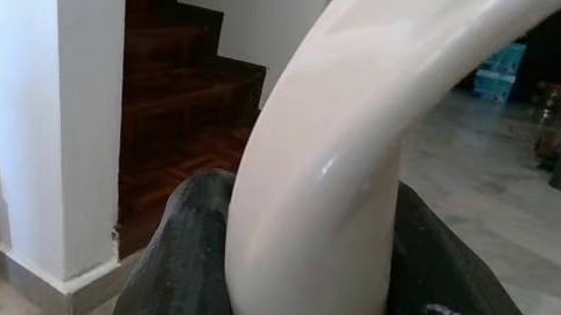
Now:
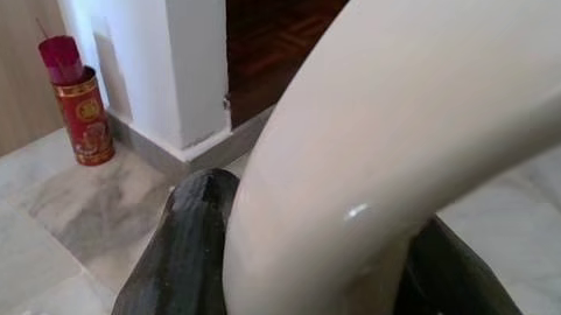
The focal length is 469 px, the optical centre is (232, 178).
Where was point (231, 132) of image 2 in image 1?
[118, 263]
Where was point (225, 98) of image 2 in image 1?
[114, 229]
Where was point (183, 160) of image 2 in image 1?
[65, 292]
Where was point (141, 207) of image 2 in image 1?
out of view
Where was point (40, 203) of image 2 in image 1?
out of view
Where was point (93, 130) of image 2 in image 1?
out of view
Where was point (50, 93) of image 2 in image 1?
out of view
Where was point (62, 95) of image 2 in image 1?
out of view
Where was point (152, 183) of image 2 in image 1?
out of view
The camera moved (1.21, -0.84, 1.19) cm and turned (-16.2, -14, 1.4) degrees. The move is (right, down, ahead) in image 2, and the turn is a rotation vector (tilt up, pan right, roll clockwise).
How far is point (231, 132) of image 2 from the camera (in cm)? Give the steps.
Match in image 1: (118, 263)
Lens distortion: small
Corrected for the turn = (118, 263) rotated by (16.2, 14, -1.4) degrees = (236, 129)
Shift in x = 236 − 231 = 5 px, too small to triangulate
Depth by eye ≈ 106.6 cm
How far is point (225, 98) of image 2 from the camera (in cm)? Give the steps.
Match in image 1: (114, 229)
Lens distortion: small
Corrected for the turn = (114, 229) rotated by (16.2, 14, -1.4) degrees = (231, 97)
Shift in x = 231 − 225 = 6 px, too small to triangulate
Depth by eye ≈ 102.0 cm
